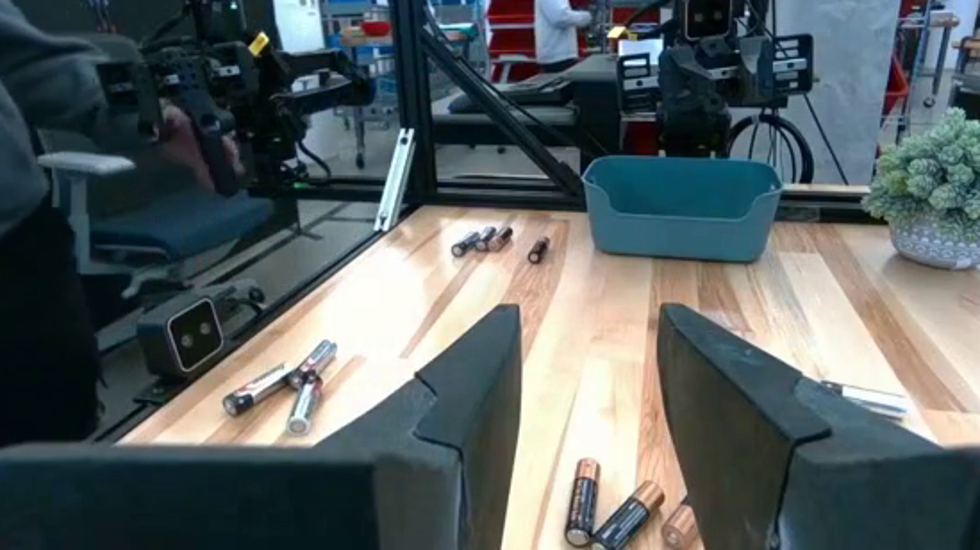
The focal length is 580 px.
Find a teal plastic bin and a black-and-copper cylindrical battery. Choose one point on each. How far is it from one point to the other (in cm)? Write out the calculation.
Teal plastic bin: pixel (711, 202), depth: about 67.6 cm
Black-and-copper cylindrical battery: pixel (584, 493), depth: about 29.9 cm
Gap in the image plane: about 25.1 cm
Depth gap = 67.6 - 29.9 = 37.7 cm
Total distance = sqrt(gap in the image plane^2 + depth gap^2) = sqrt(25.1^2 + 37.7^2) = 45.3 cm
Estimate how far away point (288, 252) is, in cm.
268.2
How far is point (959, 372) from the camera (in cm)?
41.0
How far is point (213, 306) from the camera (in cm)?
43.7
